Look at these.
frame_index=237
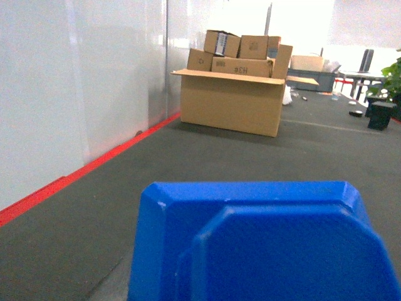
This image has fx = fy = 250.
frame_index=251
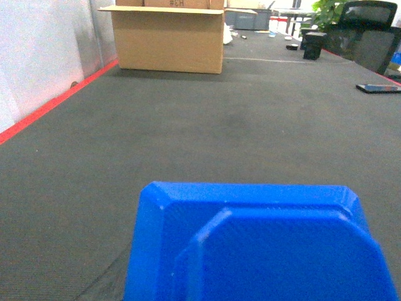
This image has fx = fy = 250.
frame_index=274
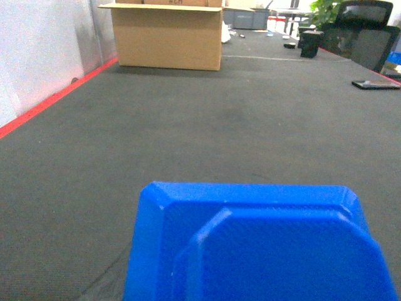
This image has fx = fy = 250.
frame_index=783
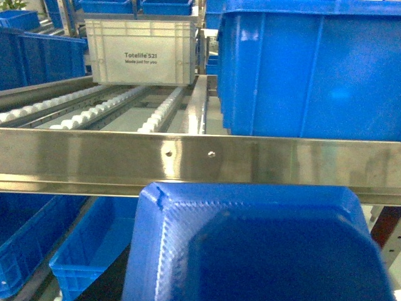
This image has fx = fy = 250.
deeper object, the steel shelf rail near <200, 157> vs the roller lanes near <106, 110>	The roller lanes
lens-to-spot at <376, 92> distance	30.7 centimetres
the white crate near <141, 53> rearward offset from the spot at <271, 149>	58.9 centimetres
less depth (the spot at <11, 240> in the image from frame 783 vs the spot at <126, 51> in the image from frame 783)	The spot at <11, 240> in the image from frame 783
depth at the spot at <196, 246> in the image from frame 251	5.5 centimetres
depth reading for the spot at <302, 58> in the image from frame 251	150.9 centimetres
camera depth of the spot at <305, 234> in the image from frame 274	6.3 centimetres
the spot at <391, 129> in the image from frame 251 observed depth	69.9 centimetres
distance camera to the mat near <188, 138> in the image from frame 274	59.0 centimetres
